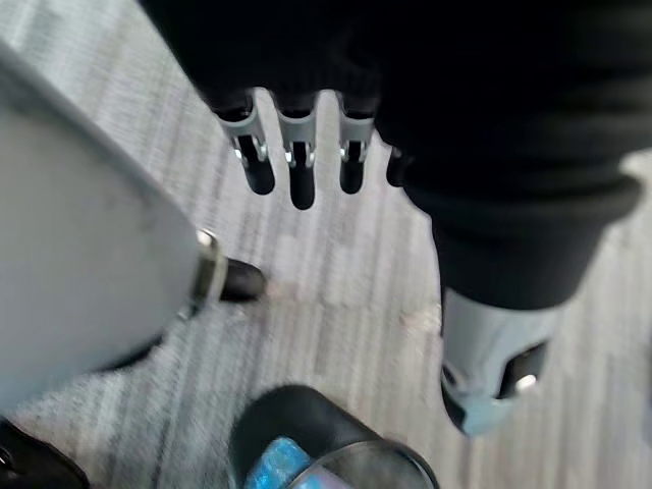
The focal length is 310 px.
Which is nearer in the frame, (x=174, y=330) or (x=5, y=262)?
(x=5, y=262)

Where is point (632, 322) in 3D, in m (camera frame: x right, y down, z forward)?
(0.858, 0.204, 0.891)

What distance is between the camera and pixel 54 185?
0.09 meters

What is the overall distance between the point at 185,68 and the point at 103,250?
0.234ft

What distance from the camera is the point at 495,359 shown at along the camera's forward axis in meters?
0.07

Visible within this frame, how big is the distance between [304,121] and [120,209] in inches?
3.13

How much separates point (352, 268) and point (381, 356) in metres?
0.17

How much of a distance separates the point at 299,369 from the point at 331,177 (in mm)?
336

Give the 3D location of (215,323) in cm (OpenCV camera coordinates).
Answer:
(-18.2, 10.7, 46.2)

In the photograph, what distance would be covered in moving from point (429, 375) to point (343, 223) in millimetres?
340

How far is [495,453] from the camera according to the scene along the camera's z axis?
65.6 cm

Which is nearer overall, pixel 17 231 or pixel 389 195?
pixel 17 231

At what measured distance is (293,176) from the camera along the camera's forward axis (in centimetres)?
16.7

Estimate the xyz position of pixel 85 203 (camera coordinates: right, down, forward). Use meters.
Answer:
(-0.078, -0.015, 0.095)

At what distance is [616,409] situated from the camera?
32.80 inches

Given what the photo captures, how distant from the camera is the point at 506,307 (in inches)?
2.33

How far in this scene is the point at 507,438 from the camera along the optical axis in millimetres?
673

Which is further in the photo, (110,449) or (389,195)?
(389,195)

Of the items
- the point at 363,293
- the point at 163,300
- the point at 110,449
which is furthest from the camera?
the point at 363,293

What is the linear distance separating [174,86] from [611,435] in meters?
1.28

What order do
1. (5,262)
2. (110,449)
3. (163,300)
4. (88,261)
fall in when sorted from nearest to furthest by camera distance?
(5,262) → (88,261) → (163,300) → (110,449)

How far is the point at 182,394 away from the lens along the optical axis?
0.44 metres

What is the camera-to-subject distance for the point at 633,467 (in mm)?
849
